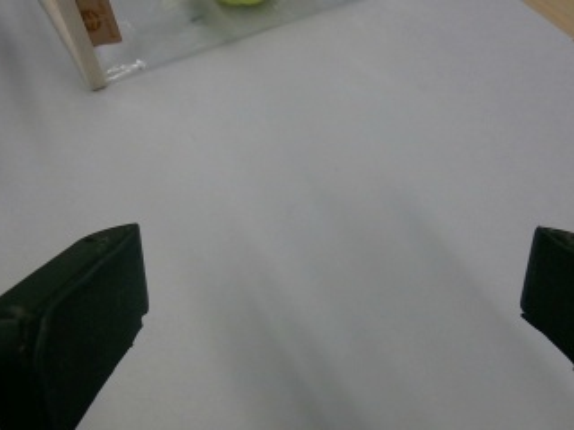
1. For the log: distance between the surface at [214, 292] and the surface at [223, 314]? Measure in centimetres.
1.2 cm.
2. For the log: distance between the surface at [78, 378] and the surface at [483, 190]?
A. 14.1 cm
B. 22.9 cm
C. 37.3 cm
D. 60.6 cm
B
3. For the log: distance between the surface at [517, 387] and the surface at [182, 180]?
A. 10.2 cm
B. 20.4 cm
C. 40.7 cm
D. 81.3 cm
B
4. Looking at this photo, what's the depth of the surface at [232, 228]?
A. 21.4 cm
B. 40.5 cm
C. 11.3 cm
A
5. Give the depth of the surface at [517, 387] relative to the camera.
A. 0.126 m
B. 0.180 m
B
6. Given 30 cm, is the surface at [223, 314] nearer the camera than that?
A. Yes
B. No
A
